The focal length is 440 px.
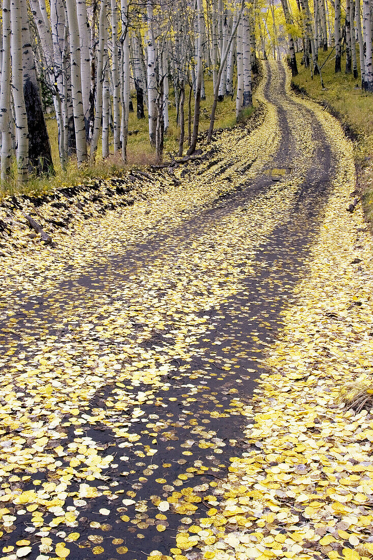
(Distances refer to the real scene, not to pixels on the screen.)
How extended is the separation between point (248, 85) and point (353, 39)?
9.53 metres

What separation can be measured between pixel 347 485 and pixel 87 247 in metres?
7.02

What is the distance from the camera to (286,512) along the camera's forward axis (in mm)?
3109

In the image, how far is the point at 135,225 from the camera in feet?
36.1

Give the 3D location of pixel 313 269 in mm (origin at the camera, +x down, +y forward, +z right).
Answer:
(-216, 8617, 2506)

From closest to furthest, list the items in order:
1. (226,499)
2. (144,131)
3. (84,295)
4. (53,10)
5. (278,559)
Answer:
(278,559)
(226,499)
(84,295)
(53,10)
(144,131)

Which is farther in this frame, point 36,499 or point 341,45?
point 341,45

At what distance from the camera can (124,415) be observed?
4.18 meters

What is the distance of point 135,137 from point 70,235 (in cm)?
1801

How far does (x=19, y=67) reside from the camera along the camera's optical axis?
9109 millimetres

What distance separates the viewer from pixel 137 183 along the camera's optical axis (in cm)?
1395

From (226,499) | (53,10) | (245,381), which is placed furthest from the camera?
(53,10)

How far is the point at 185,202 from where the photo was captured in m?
13.8

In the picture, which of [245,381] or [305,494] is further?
[245,381]

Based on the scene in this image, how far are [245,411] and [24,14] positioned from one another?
32.5 ft

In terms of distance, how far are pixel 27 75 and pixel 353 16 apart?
2943 cm

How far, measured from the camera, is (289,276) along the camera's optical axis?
823 centimetres

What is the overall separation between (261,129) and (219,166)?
890 centimetres

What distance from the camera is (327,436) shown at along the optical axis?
12.9 feet

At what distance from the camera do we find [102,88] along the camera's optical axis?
582 inches

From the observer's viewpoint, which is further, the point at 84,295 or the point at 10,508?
the point at 84,295

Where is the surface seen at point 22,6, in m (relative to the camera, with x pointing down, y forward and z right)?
(-5.77, 9.25, -3.47)

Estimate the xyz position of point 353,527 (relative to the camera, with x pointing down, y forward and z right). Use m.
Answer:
(1.63, 2.88, 1.10)
